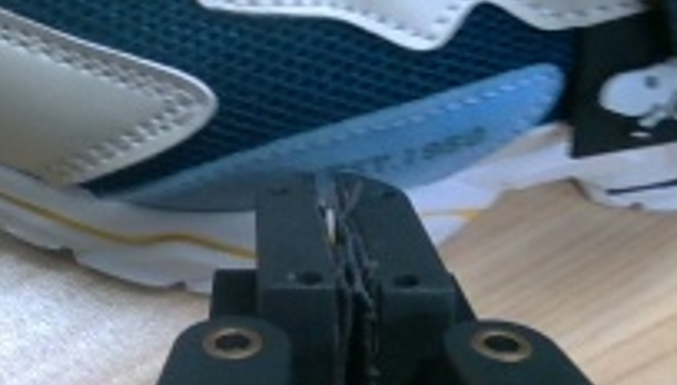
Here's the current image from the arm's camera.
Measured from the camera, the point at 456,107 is 10.6 centimeters away.
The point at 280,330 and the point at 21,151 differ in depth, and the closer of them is the point at 280,330.
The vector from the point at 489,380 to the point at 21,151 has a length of 7.0 centimeters.
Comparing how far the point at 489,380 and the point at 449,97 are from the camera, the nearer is the point at 489,380.
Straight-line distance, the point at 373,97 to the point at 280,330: 4.2 centimeters.
